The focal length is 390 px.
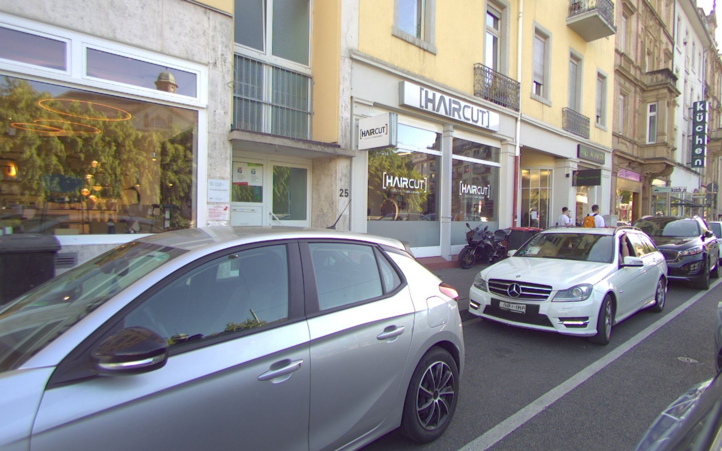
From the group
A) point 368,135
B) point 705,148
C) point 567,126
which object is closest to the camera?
point 368,135

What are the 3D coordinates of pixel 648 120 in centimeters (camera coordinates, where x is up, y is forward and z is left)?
(547, 2110, -1543)

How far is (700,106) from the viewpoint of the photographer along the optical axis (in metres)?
28.9

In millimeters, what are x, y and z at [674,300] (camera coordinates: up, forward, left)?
(-1358, 7427, -5884)

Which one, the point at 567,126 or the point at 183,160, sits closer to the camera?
the point at 183,160

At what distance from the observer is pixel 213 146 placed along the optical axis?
19.8 feet

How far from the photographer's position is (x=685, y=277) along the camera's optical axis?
8.91 metres

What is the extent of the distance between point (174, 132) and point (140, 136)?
109 inches

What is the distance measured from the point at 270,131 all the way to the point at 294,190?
258 centimetres

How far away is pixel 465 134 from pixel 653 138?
59.6 ft

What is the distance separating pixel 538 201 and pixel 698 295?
9.74 metres

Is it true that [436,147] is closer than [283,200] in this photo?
No

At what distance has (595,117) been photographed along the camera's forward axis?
54.1ft

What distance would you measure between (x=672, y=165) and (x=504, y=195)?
16360mm

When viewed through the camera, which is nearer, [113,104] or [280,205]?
[113,104]

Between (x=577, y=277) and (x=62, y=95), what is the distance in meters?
7.45

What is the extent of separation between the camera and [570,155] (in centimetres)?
1502

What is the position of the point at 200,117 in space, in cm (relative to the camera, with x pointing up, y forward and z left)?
(159, 596, 246)

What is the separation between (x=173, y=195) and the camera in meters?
7.56

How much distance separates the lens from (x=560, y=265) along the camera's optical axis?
5.25 metres

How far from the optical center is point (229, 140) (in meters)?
6.20

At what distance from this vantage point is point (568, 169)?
49.9ft

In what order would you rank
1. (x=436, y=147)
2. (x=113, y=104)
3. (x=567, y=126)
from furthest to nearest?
1. (x=567, y=126)
2. (x=436, y=147)
3. (x=113, y=104)
